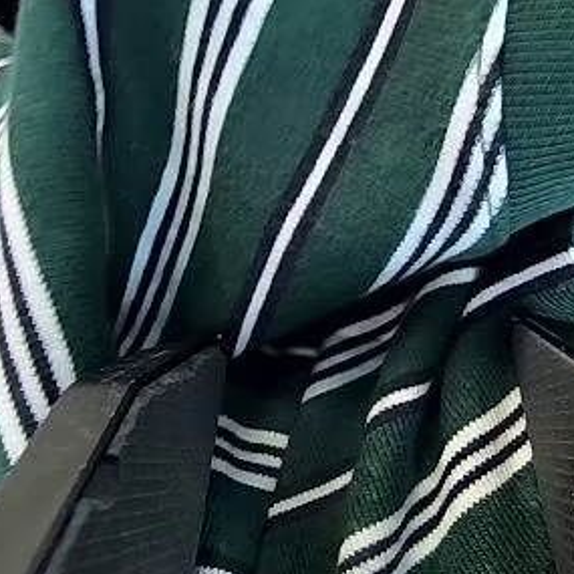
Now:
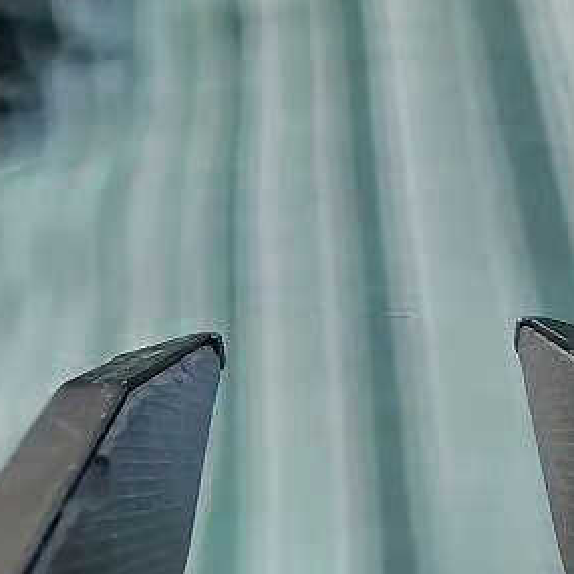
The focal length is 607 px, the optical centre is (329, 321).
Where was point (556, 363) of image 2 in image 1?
on the gripper
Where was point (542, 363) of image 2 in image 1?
on the gripper
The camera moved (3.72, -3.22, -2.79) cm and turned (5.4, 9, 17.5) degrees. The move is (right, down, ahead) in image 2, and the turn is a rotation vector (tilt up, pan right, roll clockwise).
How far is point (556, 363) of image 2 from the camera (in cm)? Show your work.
In image 1: it moves with the camera, so can't triangulate
Depth: about 8.3 cm
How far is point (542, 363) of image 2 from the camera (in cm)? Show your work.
In image 1: it moves with the camera, so can't triangulate
Depth: about 8.9 cm
